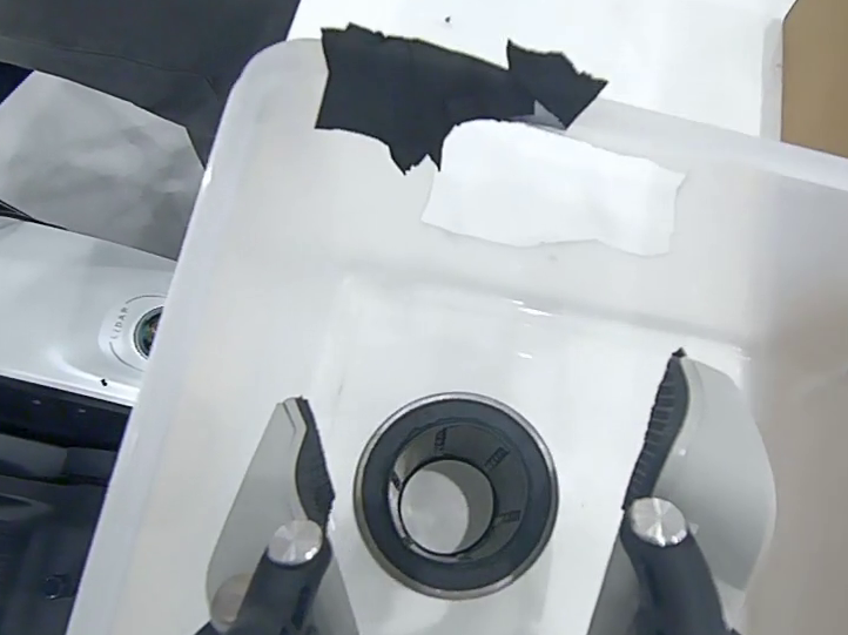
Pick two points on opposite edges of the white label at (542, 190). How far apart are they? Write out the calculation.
Actual size ≈ 7.1 cm
Edges: (441, 170), (673, 216)
Size in pixels = √((673 - 441)² + (216 - 170)²) = 237 px
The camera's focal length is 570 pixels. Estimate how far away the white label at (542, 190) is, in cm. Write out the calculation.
Depth = focal length × actual size / size in pixels = 570 × 7.1 / 237 = 17.1 cm
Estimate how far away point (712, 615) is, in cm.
7.6
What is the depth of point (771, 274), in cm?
18.6
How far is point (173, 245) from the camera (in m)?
0.82
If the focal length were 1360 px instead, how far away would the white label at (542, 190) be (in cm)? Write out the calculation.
Depth = focal length × actual size / size in pixels = 1360 × 7.1 / 237 = 40.7 cm
